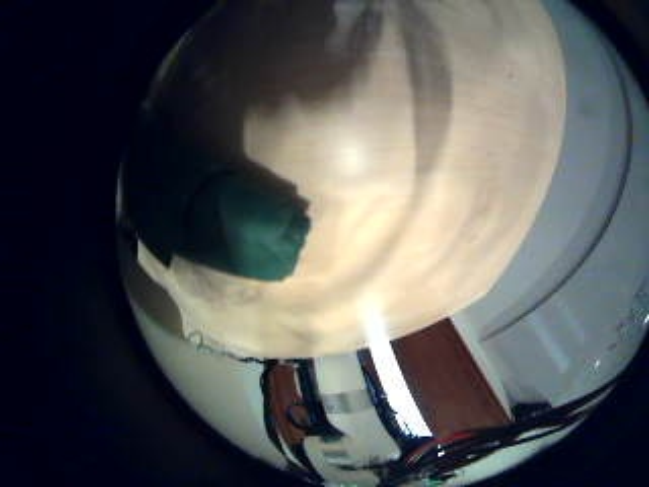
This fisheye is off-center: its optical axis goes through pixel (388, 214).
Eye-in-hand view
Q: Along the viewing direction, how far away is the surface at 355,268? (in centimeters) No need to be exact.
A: About 8 cm from the camera.
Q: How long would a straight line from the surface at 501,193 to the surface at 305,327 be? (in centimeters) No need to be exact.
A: roughly 20 cm
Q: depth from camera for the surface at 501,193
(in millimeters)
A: About 94 mm from the camera.
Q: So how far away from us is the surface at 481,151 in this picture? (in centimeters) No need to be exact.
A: Around 7 cm.
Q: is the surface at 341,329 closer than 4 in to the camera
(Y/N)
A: N
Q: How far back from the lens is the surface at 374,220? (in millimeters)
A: 70 mm.
